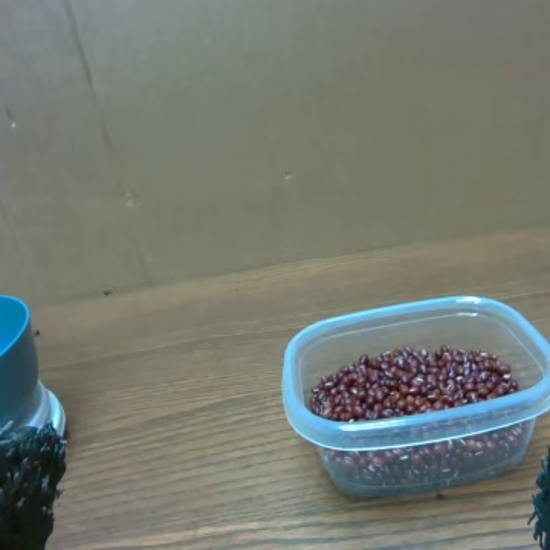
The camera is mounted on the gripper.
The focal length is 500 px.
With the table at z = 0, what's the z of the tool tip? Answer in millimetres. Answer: 185
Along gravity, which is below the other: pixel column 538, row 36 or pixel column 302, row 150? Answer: pixel column 302, row 150
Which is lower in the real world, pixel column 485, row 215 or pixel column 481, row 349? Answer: pixel column 485, row 215
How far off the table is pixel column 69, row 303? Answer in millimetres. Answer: 0
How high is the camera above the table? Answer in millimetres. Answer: 257
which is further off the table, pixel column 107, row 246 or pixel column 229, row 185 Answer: pixel column 229, row 185
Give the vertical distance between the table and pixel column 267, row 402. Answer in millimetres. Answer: 0
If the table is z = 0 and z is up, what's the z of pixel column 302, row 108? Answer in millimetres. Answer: 184
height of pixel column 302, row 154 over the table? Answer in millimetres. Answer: 133
